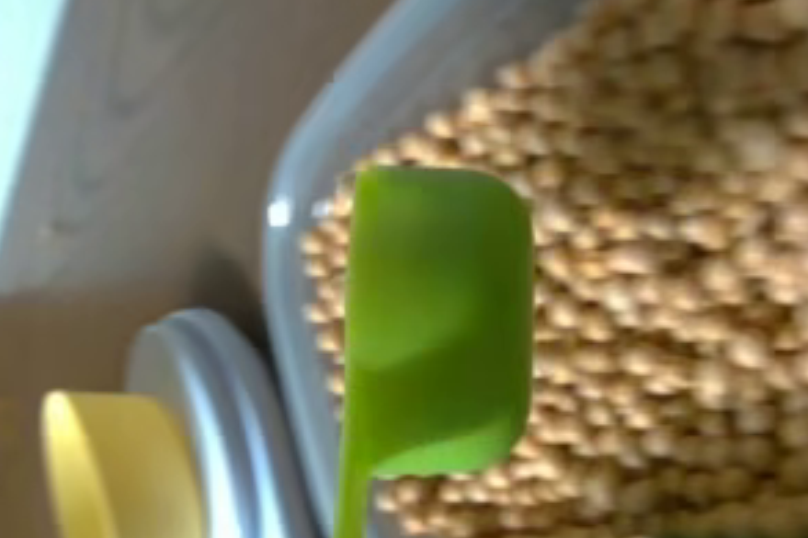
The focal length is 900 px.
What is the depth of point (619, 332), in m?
0.155
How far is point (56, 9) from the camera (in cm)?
61.9
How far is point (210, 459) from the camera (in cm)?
38.6
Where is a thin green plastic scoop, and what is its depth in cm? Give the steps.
Location: (439, 274)
Edge pixels: (343, 439), (508, 449)
Size in the image = sqrt((508 - 343)**2 + (449 - 439)**2) = 165 px
True size ~ 2.2 cm
Distance from the camera = focal length * true size / size in the image = 900 * 2.2 / 165 = 12.0 cm
